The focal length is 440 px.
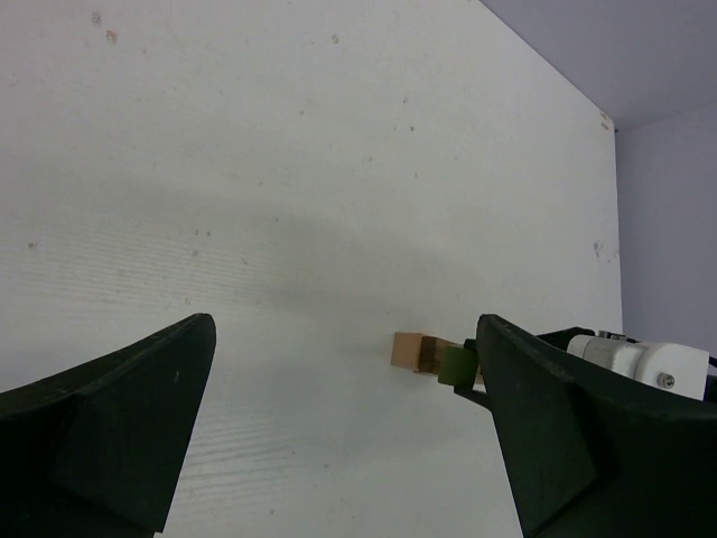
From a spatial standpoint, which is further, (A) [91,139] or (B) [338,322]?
(B) [338,322]

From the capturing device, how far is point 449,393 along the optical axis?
0.434 m

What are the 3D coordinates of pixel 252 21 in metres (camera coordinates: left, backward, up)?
(0.083, -0.319, 0.184)

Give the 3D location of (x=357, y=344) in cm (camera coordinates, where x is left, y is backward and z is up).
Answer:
(0.6, -35.9, -5.9)

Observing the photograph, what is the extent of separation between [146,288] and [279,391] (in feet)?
0.373

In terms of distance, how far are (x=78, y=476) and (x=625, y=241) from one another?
0.864 meters

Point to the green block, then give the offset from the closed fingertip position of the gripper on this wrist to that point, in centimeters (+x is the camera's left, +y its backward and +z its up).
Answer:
(455, 364), offset (-7.8, -19.0, -4.7)

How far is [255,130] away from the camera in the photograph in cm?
31.3

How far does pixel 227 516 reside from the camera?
275 mm

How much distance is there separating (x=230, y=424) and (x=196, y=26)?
0.869ft

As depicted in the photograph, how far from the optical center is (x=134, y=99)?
0.261 m

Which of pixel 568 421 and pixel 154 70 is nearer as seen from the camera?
pixel 568 421

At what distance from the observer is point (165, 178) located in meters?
0.269

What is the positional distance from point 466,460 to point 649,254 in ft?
1.734

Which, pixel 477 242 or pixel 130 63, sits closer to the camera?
pixel 130 63

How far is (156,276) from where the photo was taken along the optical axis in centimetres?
26.0

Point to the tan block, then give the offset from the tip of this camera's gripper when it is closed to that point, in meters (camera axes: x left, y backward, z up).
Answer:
(411,350), offset (-0.047, -0.222, -0.042)

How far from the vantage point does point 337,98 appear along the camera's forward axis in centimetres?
36.6

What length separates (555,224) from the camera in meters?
0.609
